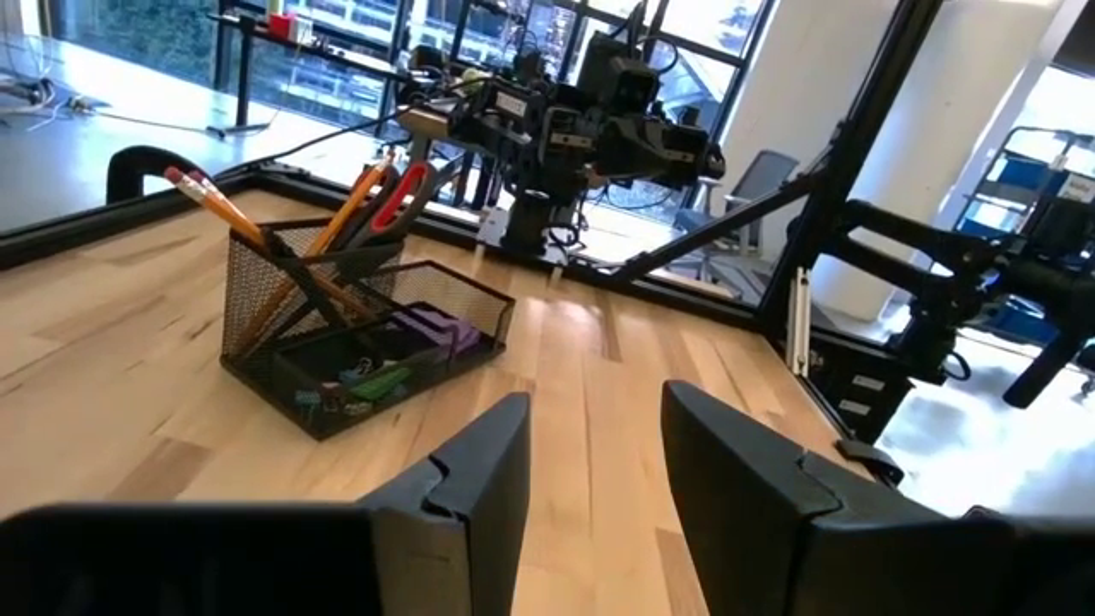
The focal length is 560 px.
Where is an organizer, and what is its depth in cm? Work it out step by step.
Pixel: (373, 327)
Opposite edges: (226, 300), (462, 371)
Size in pixels = sqrt((462 - 226)^2 + (371 - 300)^2) = 246 px
Real size: about 17.3 cm
Depth = focal length * real size / size in pixels = 560 * 17.3 / 246 = 39.4 cm
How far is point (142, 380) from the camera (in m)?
0.339
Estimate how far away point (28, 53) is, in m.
3.427
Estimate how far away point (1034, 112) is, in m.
3.426
